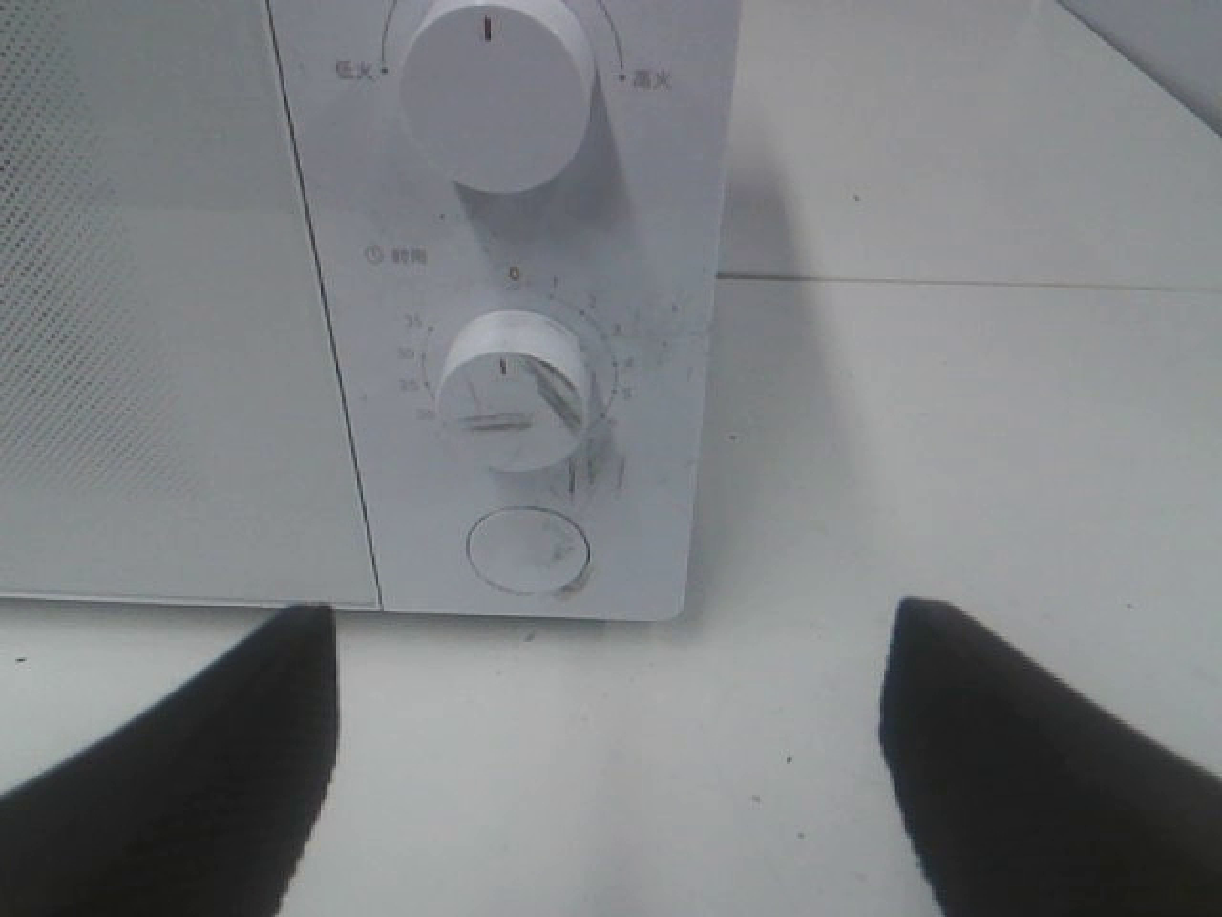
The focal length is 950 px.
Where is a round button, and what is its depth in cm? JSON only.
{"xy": [529, 551], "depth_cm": 27.7}
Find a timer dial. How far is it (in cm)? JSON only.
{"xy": [514, 388], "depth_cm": 22.2}
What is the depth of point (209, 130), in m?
0.21
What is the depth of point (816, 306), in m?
0.48
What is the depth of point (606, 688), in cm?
29.5
